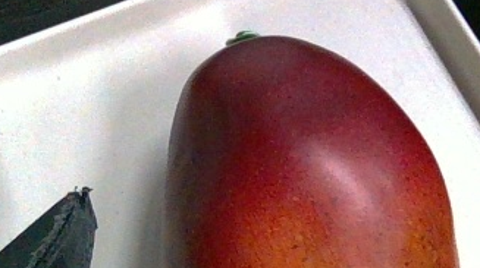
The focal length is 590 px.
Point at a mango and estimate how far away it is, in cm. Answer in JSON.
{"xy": [307, 227], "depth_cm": 10.5}
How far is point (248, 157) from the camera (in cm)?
11.3
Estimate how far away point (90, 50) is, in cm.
18.4
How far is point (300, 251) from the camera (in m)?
0.103
